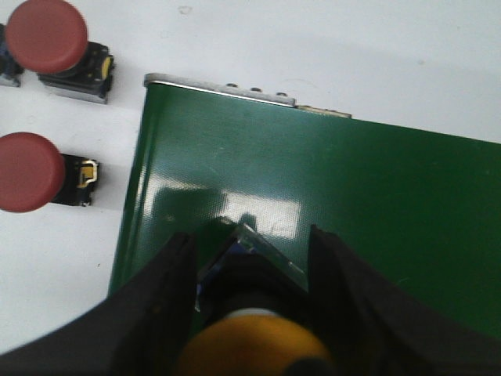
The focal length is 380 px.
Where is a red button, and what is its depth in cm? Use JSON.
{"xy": [32, 164], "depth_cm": 18.1}
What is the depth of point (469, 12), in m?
0.304
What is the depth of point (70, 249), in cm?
25.1
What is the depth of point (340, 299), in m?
0.097
